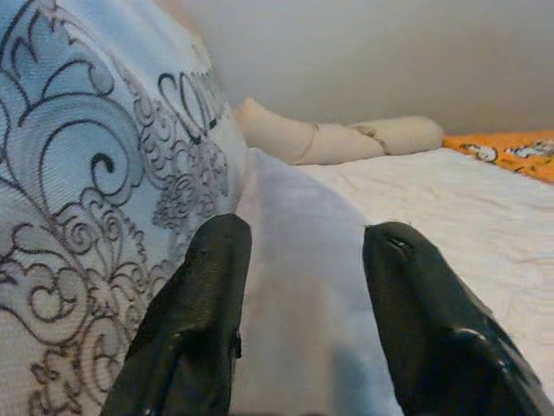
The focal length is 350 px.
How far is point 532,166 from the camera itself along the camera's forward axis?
95.7 centimetres

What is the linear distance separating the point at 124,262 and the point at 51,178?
41 mm

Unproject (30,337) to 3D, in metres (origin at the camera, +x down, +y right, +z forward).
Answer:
(0.034, -0.067, 0.095)

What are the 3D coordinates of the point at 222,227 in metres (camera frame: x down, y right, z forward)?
(0.004, -0.014, 0.088)

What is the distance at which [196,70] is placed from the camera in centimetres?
40.1

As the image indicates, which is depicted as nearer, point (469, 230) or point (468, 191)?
point (469, 230)

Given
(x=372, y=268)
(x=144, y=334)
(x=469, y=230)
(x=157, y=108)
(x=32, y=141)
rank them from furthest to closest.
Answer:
(x=469, y=230) > (x=157, y=108) > (x=32, y=141) > (x=372, y=268) > (x=144, y=334)

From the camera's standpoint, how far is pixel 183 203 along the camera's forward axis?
21.1 cm

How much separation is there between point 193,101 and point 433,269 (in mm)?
301

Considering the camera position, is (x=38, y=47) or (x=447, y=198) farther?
(x=447, y=198)

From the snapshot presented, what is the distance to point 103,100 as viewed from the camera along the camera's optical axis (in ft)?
0.498

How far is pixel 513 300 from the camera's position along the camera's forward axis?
1.603 ft

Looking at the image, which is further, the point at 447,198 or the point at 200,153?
the point at 447,198

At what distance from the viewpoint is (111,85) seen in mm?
163

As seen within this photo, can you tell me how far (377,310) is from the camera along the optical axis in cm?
8.7

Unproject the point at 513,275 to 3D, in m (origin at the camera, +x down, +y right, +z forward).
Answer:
(0.100, 0.366, 0.545)

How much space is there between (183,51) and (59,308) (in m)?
0.332

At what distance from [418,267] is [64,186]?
114mm

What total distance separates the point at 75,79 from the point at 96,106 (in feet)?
0.040

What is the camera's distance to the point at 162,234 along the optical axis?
17.6 centimetres

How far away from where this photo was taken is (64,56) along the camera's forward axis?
136 mm

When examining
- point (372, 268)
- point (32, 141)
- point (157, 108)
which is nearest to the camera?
point (372, 268)
